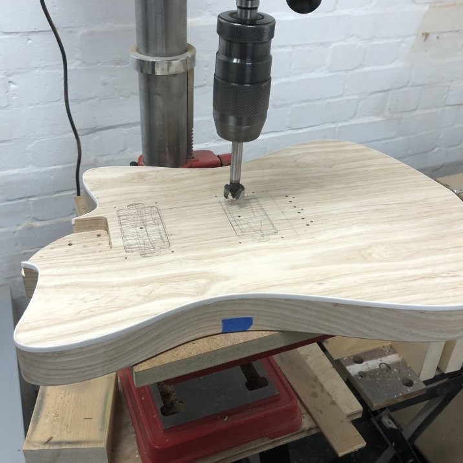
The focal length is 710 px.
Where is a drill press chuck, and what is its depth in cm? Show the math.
Pixel: (242, 76)
Edges: (237, 141), (246, 20)
Size in pixels = √((246 − 237)² + (141 − 20)²) = 121 px
True size ≈ 10.5 cm
Distance from the camera = focal length × true size / size in pixels = 710 × 10.5 / 121 = 61.6 cm
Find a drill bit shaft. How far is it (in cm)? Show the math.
Pixel: (235, 173)
Edges: (233, 198), (238, 142)
Size in pixels = √((238 − 233)² + (198 − 142)²) = 56 px
True size ≈ 5.6 cm
Distance from the camera = focal length × true size / size in pixels = 710 × 5.6 / 56 = 71.0 cm
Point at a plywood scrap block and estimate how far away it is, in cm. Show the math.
Pixel: (320, 403)
Edges: (283, 352), (354, 450)
Size in pixels = √((354 − 283)² + (450 − 352)²) = 121 px
True size ≈ 13.5 cm
Distance from the camera = focal length × true size / size in pixels = 710 × 13.5 / 121 = 79.2 cm
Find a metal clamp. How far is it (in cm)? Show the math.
Pixel: (162, 62)
Edges: (129, 62), (195, 62)
Size in pixels = 195 − 129 = 66 px
True size ≈ 6.9 cm
Distance from the camera = focal length × true size / size in pixels = 710 × 6.9 / 66 = 74.2 cm
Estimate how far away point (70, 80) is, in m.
0.951
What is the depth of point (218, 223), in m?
0.695
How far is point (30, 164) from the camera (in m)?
1.002
